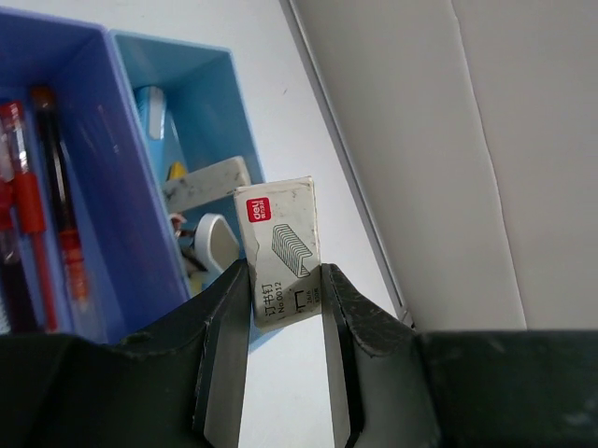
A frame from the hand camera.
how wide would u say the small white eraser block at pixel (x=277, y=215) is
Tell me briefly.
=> Around 2.7 cm, I'd say.
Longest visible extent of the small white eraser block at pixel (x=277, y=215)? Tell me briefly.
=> I'd guess 5.4 cm.
